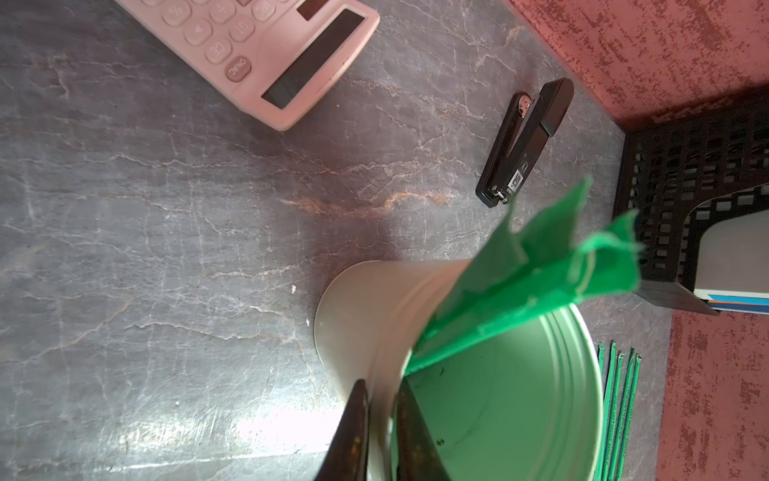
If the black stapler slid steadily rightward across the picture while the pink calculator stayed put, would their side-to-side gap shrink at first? no
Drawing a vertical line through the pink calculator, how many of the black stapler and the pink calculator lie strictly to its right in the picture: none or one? one
